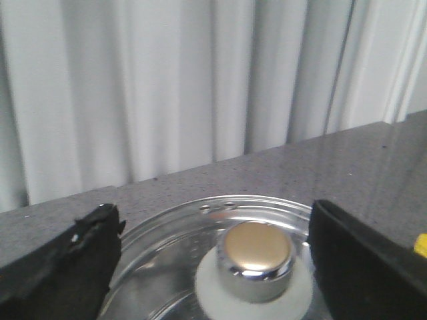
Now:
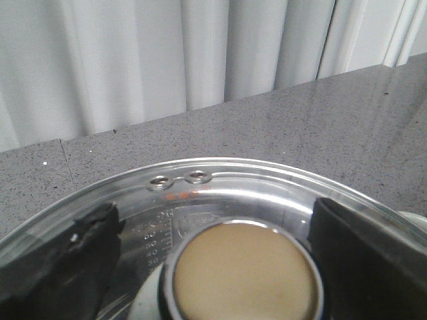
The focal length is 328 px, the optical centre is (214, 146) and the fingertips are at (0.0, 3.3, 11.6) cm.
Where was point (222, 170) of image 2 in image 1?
[243, 204]
